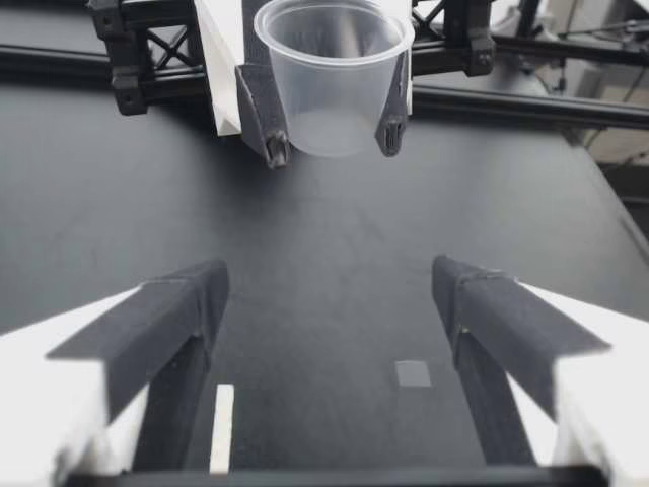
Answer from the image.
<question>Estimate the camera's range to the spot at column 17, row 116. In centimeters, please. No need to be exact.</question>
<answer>50 cm.</answer>
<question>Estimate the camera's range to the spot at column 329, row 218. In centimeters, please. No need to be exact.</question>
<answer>46 cm.</answer>
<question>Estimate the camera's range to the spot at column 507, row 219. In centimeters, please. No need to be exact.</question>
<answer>48 cm.</answer>
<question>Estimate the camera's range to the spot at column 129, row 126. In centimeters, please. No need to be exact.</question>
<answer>51 cm.</answer>
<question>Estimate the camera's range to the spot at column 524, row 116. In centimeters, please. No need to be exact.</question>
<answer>61 cm.</answer>
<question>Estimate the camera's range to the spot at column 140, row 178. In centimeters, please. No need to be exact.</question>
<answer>46 cm.</answer>
